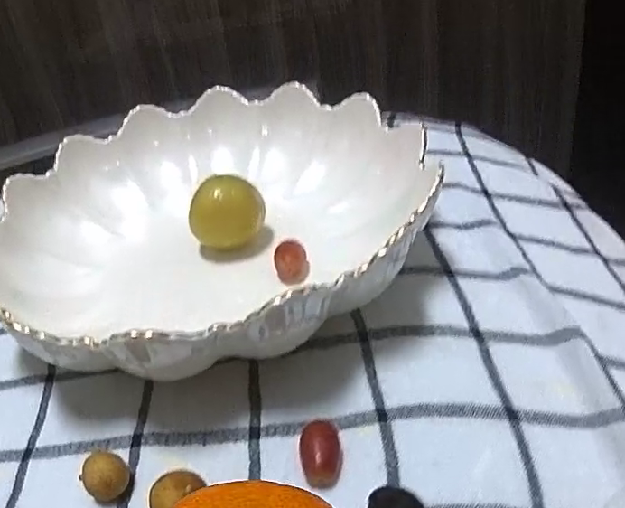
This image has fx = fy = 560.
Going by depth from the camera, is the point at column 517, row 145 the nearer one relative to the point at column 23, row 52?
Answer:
no
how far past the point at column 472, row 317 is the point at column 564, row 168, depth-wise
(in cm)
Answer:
56.8 cm
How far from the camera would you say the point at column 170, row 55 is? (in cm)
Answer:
72.7 cm
